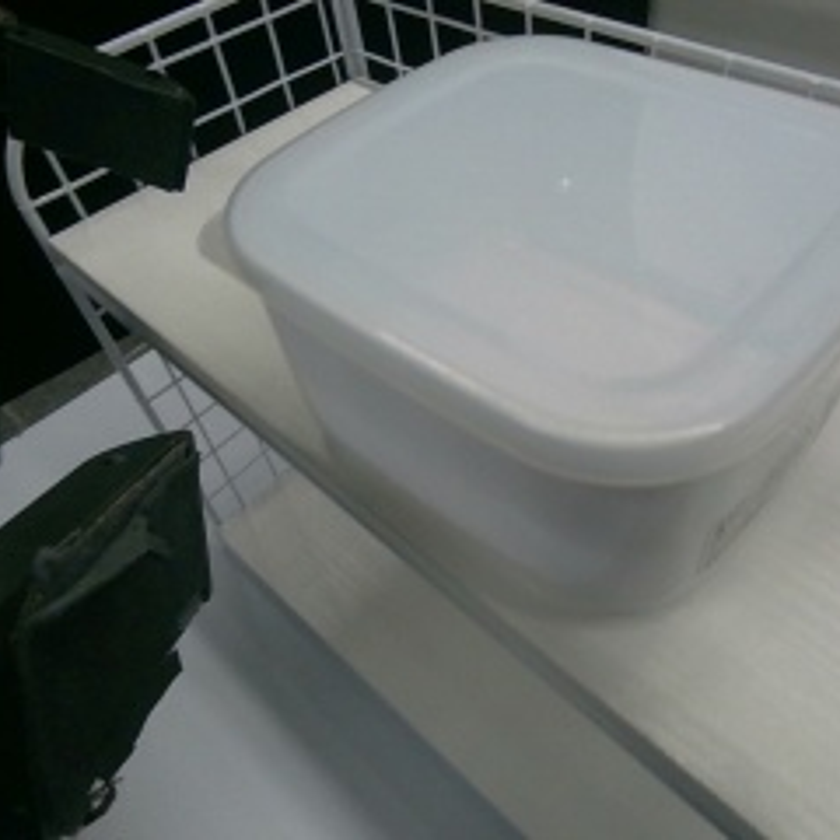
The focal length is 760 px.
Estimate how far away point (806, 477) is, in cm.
17.9
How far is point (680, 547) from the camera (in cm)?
14.3
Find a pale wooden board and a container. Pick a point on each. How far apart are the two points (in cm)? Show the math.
Pale wooden board: pixel (792, 684), depth ≈ 14.8 cm
Container: pixel (579, 264), depth ≈ 14.2 cm
Offset in the image plane ≈ 9.1 cm
Depth offset = 14.8 − 14.2 = 0.6 cm
Straight-line distance = √(offset in the image plane² + depth offset²) = √(9.1² + 0.6²) = 9.1 cm
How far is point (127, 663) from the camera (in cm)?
7.3
